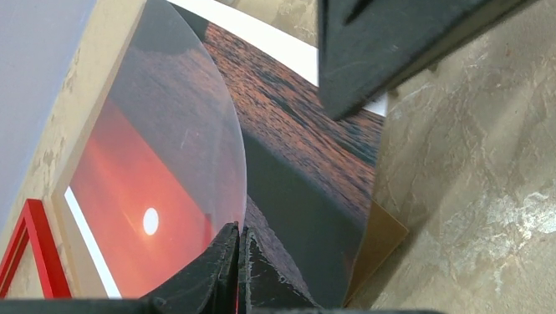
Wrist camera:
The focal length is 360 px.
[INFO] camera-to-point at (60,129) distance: 54 cm
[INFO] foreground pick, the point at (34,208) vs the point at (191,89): the point at (191,89)
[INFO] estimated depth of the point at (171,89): 34 cm
